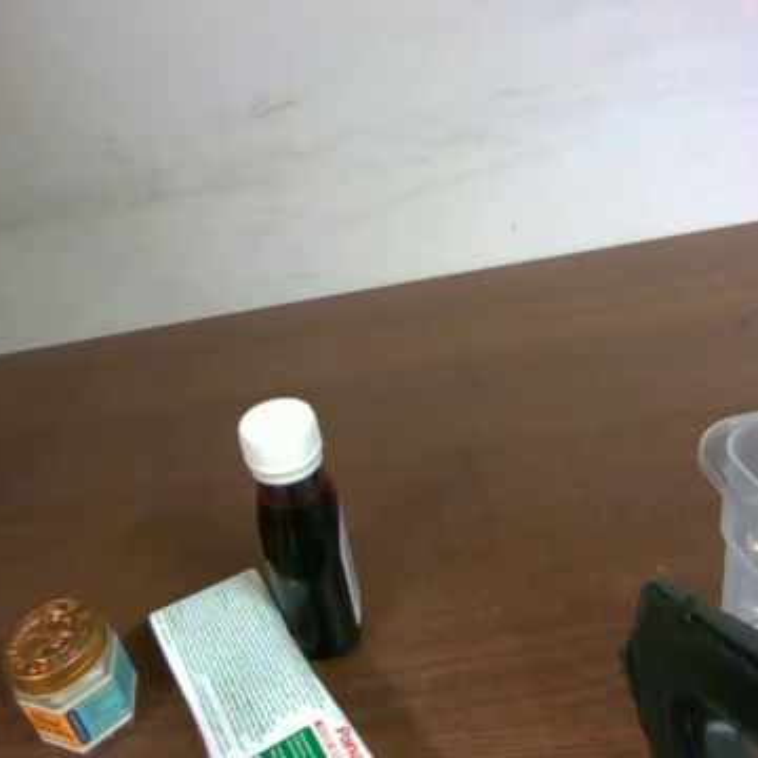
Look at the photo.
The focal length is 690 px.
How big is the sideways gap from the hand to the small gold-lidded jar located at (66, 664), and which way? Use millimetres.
left by 90
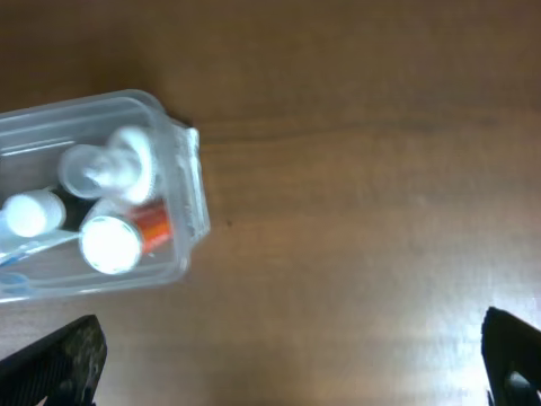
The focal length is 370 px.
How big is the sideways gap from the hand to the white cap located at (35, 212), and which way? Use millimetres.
left by 162
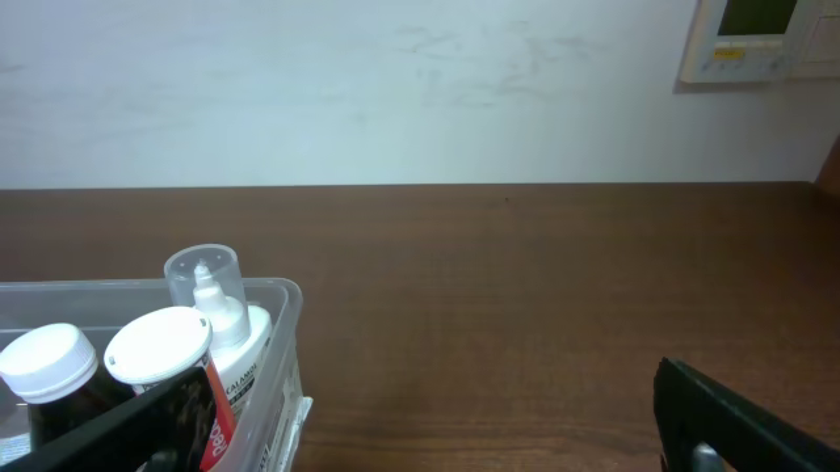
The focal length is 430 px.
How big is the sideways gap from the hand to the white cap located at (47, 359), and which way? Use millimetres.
left by 157
